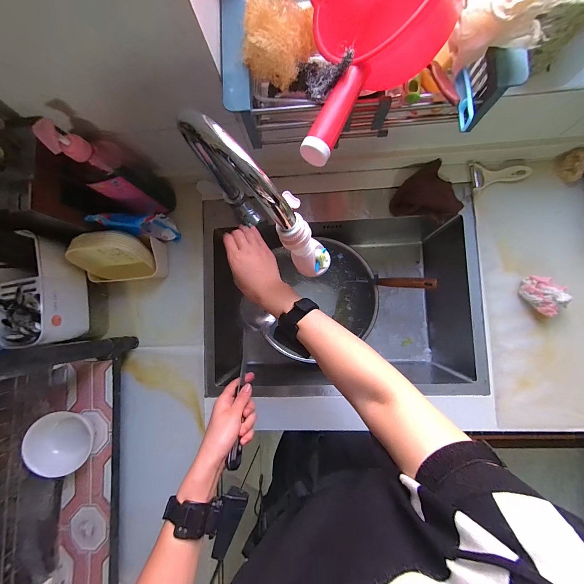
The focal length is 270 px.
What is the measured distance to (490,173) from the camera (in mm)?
573

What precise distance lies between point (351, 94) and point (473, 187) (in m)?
0.407

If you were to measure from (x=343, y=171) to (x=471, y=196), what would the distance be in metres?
0.284

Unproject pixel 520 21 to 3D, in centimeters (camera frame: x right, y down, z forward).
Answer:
(24.5, -29.1, 28.7)

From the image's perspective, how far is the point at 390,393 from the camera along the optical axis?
0.286 metres

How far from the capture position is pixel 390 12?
14.55 inches

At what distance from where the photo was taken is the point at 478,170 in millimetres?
574

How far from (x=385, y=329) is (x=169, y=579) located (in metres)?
0.669

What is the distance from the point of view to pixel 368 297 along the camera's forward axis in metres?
0.677

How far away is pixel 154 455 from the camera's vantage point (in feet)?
1.949

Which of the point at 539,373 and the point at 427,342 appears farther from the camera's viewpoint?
the point at 427,342

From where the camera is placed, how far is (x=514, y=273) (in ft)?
1.849

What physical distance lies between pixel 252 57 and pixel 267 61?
0.132 feet

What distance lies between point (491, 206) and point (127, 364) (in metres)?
0.871

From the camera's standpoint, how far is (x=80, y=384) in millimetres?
540

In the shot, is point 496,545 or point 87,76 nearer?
point 496,545

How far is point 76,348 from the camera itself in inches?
17.97

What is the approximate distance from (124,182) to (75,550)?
71.0cm

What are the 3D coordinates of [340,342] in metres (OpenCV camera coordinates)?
(0.061, 0.063, 0.334)

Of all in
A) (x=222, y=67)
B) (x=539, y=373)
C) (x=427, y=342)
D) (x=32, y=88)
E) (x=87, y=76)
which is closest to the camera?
(x=222, y=67)

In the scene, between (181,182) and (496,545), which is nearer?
(496,545)

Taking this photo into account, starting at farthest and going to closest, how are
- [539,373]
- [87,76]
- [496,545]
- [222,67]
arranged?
[539,373]
[87,76]
[222,67]
[496,545]

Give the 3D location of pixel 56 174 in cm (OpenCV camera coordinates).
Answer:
(-39.3, -19.5, 44.6)
